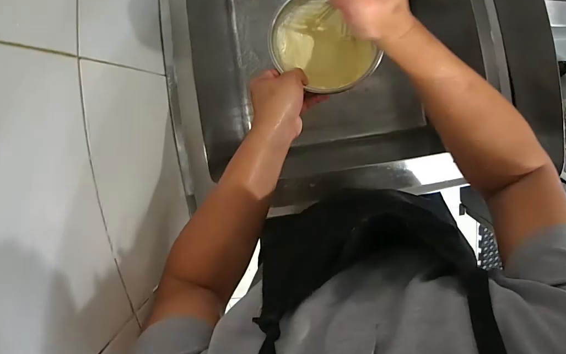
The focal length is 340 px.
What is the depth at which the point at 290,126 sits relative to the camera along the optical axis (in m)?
0.412

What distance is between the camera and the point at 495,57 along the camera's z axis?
1.580ft

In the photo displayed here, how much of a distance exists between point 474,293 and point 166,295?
1.020 ft

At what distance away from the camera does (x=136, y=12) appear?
0.442 meters

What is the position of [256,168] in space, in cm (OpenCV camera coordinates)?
(-3.2, -1.0, 40.5)

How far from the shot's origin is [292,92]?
1.328 feet

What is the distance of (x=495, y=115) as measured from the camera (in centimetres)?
27.4

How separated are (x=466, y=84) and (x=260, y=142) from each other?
24.0 cm

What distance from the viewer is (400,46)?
27.6 centimetres

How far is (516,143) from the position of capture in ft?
0.898

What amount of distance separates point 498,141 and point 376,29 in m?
0.159

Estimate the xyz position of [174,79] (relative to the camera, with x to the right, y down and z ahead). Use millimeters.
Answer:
(-186, -162, 540)

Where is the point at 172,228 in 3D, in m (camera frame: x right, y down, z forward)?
(-0.168, 0.080, 0.496)

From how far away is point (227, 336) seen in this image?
0.237 m

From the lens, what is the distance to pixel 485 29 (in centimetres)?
47.5
